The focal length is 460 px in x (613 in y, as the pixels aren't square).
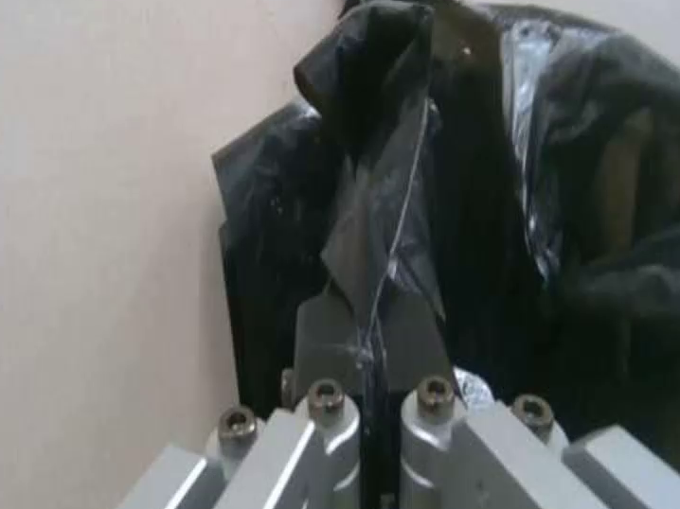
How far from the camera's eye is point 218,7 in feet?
1.05

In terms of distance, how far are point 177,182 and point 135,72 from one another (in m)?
0.06

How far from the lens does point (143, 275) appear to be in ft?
1.04

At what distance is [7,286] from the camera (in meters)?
0.29

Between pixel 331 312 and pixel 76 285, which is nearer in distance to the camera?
pixel 331 312

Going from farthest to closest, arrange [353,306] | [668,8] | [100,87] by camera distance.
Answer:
[668,8] → [100,87] → [353,306]

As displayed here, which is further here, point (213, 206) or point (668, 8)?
point (668, 8)

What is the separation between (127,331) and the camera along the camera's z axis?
0.32 m

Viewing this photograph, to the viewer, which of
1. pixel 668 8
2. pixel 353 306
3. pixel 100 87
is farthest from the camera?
pixel 668 8

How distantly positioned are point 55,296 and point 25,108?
9.3cm

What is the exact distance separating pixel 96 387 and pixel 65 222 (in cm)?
8.9

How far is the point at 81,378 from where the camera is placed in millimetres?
311

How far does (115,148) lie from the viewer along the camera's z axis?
0.996ft

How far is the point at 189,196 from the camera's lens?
32.3 cm

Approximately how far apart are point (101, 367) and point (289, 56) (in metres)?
0.21

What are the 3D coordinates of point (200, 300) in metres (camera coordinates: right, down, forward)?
(-0.103, 0.025, 0.335)

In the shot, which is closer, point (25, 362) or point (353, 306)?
point (353, 306)

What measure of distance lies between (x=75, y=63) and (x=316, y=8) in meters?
0.17

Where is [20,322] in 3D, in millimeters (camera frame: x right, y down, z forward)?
(-212, 34, 293)

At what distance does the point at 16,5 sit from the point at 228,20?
5.18 inches

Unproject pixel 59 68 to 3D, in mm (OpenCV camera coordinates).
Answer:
(-181, -90, 286)

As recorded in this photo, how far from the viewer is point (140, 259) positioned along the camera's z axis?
316 millimetres

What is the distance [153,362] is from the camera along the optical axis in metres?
0.33
